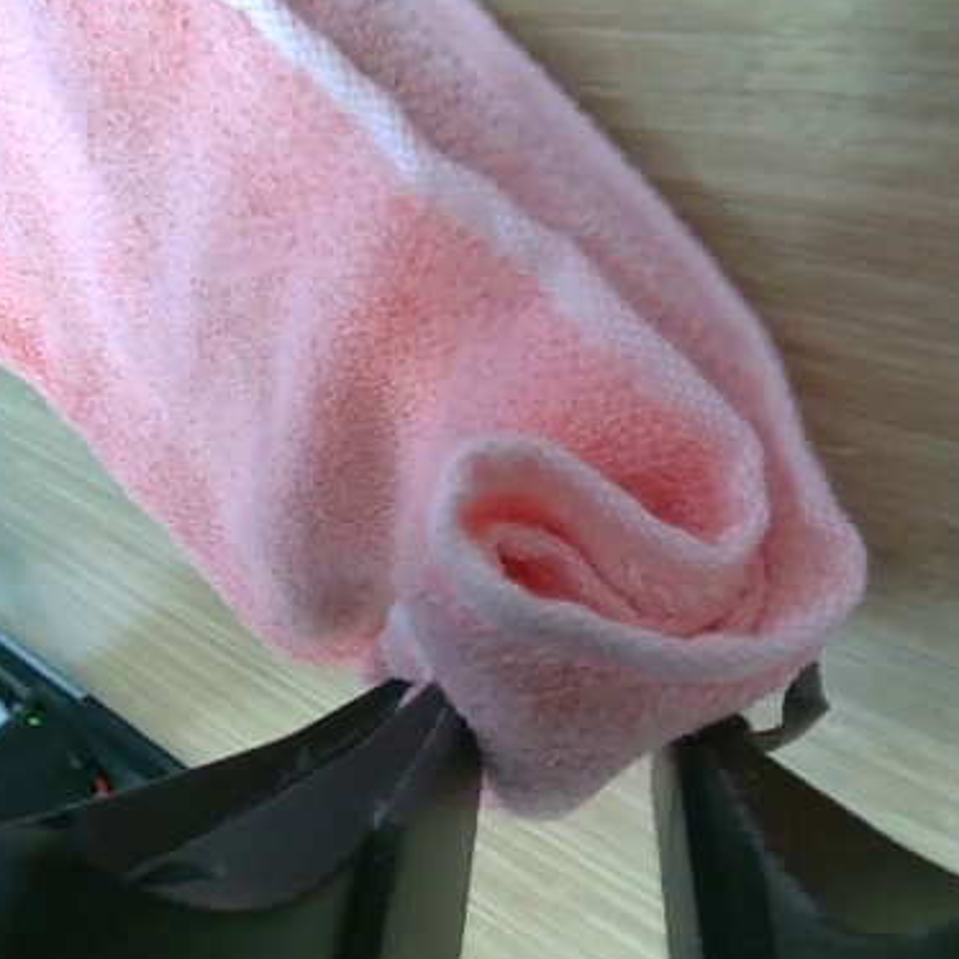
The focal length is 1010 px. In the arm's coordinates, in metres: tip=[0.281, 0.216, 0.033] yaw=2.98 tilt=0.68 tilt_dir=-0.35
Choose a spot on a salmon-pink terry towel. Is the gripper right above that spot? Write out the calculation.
Salmon-pink terry towel: at (275, 216)
Spot straight below the gripper: (647, 605)
Error right in the picture ≈ -0.059 m
Error up in the picture ≈ 0.053 m
Picture right, in the arm's axes = (cos(yaw), sin(yaw)) = (cos(2.98), sin(2.98)) = (-0.987, 0.161)
Picture up, in the arm's axes = (-sin(yaw), cos(yaw)) = (-0.161, -0.987)
Move = error right · picture right + error up · picture up = -0.059 · (-0.987, 0.161) + 0.053 · (-0.161, -0.987) = (0.050, -0.062) m
New position = tip + move = (0.281, 0.216) + (0.050, -0.062) = (0.331, 0.154) m
Distance to move = √(0.050² + (-0.062)²) = 0.080 m
Lined up (within 0.02 m)? 0.080 ≥ 0.02, so no
